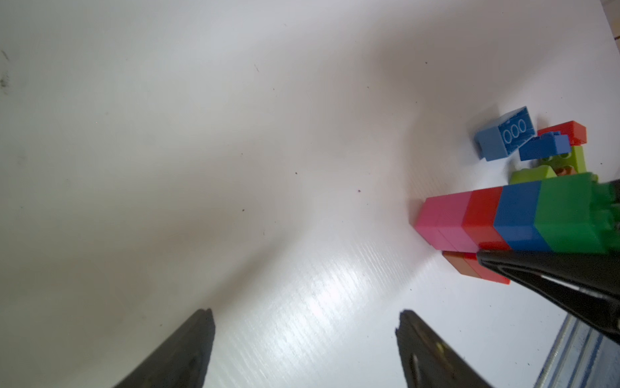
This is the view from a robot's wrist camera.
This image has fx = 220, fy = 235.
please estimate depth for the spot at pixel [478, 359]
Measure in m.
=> 0.214
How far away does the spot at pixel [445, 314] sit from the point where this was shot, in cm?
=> 20.2
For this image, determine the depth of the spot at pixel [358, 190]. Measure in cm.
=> 17.8
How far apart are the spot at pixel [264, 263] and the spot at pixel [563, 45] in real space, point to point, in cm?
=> 52.0
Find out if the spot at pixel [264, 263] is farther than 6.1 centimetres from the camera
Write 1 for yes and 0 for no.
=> 1
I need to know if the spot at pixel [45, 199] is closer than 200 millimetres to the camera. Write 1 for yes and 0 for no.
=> 1
